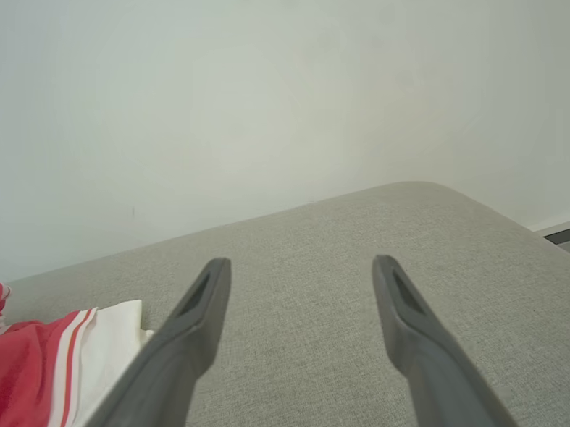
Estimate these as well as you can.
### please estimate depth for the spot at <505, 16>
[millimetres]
631

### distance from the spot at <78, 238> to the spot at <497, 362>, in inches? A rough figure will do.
26

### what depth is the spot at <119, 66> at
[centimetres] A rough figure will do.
57

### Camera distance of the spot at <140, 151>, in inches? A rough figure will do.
24

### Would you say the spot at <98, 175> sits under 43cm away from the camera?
no

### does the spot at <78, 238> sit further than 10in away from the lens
yes

